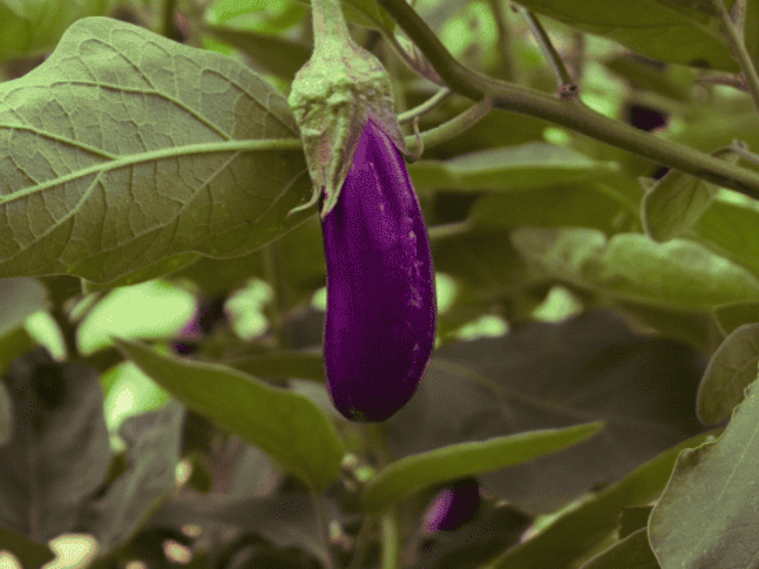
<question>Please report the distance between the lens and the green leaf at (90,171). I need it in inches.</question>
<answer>16.3 inches</answer>
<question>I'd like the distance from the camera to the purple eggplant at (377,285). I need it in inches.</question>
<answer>16.3 inches</answer>
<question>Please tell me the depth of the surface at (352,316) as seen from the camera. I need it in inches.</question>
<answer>16.3 inches</answer>
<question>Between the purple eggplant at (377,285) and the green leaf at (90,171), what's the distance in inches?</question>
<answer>3.7 inches</answer>
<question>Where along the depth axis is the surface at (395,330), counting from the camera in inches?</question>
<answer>16.3 inches</answer>
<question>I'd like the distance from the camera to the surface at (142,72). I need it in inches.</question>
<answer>17.1 inches</answer>
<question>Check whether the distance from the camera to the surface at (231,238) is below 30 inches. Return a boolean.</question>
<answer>True</answer>
